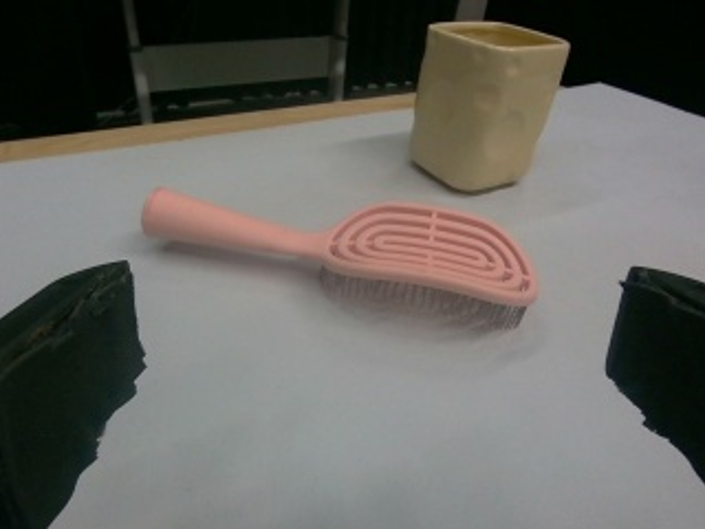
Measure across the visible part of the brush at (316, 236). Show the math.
Real size ≈ 21.8 cm
Opposite edges: (146, 200), (536, 284)
Size in the image = √((536 − 146)² + (284 − 200)²) = 399 px
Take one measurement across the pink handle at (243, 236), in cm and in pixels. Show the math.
Real size ≈ 10.5 cm
Opposite edges: (143, 207), (319, 259)
Size in the image = √((319 − 143)² + (259 − 207)²) = 184 px
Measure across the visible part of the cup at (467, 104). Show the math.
Real size ≈ 9.8 cm
Opposite edges: (417, 94), (544, 119)
Size in the image = √((544 − 417)² + (119 − 94)²) = 129 px
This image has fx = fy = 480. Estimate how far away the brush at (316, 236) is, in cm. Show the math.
Depth = focal length × real size / size in the image = 480 × 21.8 / 399 = 26.2 cm
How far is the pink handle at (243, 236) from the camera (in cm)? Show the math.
Depth = focal length × real size / size in the image = 480 × 10.5 / 184 = 27.4 cm
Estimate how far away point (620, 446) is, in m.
0.20
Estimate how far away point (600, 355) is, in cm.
24.7
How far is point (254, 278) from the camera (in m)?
0.28
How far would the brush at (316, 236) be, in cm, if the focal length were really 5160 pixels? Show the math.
Depth = focal length × real size / size in the image = 5160 × 21.8 / 399 = 281.9 cm
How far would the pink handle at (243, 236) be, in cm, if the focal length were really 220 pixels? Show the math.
Depth = focal length × real size / size in the image = 220 × 10.5 / 184 = 12.6 cm
